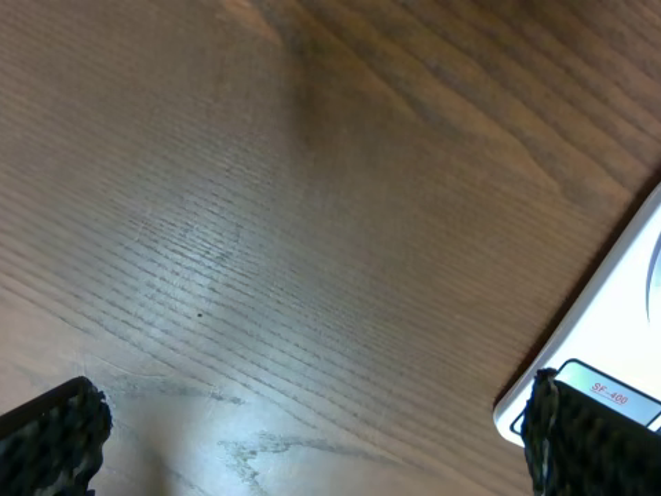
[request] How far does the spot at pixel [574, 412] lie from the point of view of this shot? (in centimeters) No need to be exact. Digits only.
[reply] 8
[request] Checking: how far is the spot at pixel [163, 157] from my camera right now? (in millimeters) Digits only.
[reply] 219
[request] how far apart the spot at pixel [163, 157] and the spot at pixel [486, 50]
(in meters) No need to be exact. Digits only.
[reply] 0.17
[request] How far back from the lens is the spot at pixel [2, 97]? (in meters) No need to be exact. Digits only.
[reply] 0.21
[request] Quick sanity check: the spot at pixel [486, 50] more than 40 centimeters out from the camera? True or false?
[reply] false
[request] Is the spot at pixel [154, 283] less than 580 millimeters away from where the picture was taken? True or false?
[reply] true
